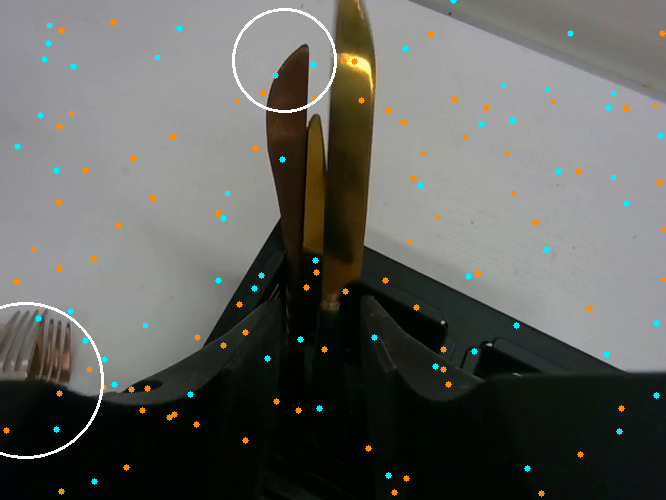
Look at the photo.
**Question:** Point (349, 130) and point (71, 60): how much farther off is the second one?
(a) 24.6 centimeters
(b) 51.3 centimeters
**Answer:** (a)

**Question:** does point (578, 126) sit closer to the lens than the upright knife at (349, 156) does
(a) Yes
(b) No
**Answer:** (b)

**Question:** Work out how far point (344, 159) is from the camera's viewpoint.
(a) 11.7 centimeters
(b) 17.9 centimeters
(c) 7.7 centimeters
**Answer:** (a)

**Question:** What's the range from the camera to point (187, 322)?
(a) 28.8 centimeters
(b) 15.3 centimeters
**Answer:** (a)

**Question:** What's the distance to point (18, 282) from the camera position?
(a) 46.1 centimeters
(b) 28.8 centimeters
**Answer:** (b)

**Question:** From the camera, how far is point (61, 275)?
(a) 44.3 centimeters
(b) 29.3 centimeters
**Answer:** (b)

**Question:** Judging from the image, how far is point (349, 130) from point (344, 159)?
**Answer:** 0.8 centimeters

